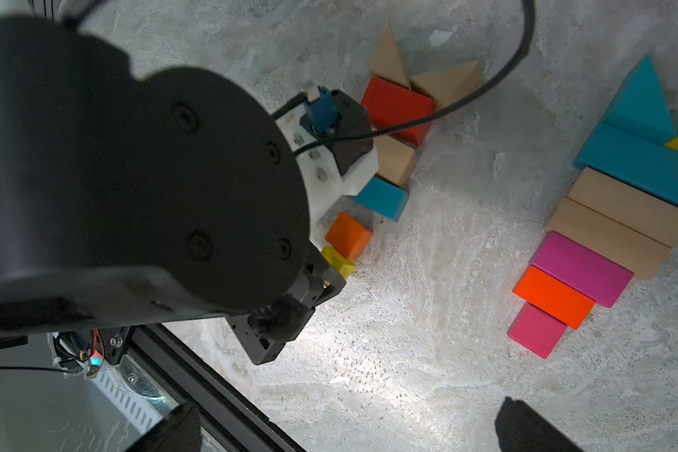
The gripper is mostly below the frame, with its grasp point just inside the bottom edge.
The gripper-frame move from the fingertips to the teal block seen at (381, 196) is 0.032 metres to the right, 0.019 metres up and 0.209 metres forward.
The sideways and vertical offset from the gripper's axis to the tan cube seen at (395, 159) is 0.043 metres to the right and 0.048 metres up.
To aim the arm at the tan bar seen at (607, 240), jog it 0.194 metres to the right and 0.004 metres up.
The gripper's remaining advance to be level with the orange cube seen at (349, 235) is 0.207 metres.
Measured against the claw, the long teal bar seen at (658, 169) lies right.
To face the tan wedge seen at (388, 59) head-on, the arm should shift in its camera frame up.
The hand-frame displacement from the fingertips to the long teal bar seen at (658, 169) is 0.222 metres to the right, 0.050 metres up and 0.163 metres forward.
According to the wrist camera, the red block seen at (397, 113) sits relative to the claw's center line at 0.081 metres up.
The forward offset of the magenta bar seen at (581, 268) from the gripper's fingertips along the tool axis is 0.147 metres.
